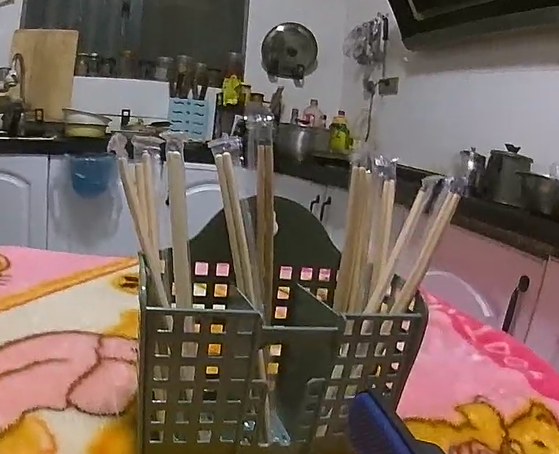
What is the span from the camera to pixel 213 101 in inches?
82.68

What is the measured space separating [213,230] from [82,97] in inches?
74.95

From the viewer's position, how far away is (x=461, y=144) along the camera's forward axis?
149.3cm

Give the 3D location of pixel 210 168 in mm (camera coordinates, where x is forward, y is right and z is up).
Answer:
(1608, -249, 219)

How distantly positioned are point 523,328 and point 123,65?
2.006 m

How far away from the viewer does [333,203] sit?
1255mm

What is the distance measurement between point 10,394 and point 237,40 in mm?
2212

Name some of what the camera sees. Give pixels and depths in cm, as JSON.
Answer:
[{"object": "grid caddy", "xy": [200, 369], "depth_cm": 22.6}]

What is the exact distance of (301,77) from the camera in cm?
223.4

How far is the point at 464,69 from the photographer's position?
1.471 metres

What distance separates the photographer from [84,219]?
147.3cm

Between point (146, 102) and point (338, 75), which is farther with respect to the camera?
point (338, 75)

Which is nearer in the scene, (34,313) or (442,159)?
(34,313)

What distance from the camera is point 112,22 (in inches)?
78.87

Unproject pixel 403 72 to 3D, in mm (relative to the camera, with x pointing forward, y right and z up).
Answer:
(1831, 582, 682)

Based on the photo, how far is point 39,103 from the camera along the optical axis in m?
1.758

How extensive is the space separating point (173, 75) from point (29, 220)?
105.0cm

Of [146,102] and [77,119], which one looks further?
[146,102]
